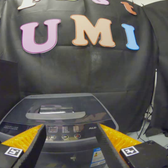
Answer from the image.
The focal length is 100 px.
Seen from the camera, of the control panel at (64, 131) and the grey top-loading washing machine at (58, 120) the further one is the grey top-loading washing machine.
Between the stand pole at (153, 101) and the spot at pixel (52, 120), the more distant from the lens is the stand pole at (153, 101).
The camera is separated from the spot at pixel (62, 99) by 0.482 m.
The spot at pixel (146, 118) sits 0.969 m from the camera.
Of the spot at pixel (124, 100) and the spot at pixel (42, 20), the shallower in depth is the spot at pixel (42, 20).
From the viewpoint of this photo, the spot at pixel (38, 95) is 0.530 m away.
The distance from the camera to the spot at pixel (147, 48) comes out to 0.801 m.
